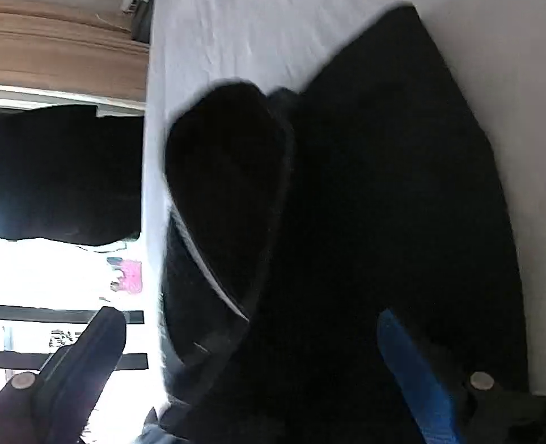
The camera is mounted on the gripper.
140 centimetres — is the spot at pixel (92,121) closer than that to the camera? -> Yep
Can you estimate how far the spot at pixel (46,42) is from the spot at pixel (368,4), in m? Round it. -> 1.90
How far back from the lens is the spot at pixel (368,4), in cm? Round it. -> 17
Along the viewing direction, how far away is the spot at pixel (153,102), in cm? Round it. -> 61
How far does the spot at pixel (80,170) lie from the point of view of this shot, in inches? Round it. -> 41
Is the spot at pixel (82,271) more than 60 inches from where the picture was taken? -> Yep
